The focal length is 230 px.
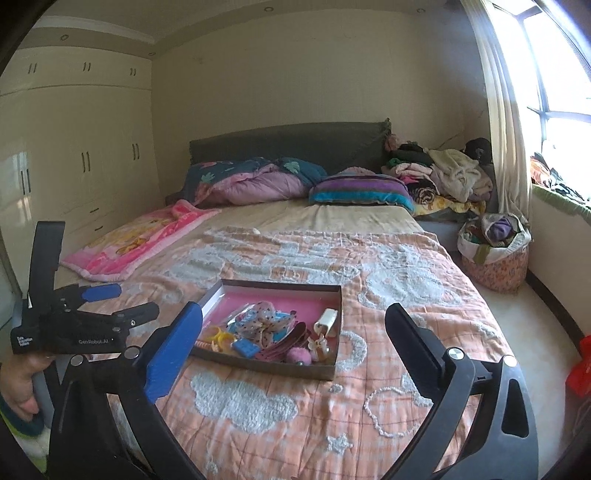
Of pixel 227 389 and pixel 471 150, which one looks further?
pixel 471 150

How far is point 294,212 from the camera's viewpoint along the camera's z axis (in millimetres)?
1221

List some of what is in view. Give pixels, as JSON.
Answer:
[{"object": "fabric basket", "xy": [495, 251]}]

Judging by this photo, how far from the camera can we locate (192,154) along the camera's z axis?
2.291 metres

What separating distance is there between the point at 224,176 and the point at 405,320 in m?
1.514

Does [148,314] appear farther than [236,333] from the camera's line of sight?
No

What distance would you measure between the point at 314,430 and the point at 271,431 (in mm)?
59

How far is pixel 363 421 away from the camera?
22.9cm

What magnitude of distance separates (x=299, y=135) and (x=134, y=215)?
2.161 m

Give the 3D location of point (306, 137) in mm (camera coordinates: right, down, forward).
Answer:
(121, -1020, 2041)

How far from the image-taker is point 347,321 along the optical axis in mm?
428

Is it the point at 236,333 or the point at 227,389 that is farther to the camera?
the point at 236,333

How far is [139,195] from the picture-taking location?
92.85 inches

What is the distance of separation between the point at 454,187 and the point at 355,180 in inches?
32.29

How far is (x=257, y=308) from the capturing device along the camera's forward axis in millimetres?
427

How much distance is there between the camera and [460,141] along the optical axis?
1.680 metres

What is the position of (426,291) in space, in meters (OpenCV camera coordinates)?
(0.324, 0.121, 0.474)

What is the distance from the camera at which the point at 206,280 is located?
2.013 feet
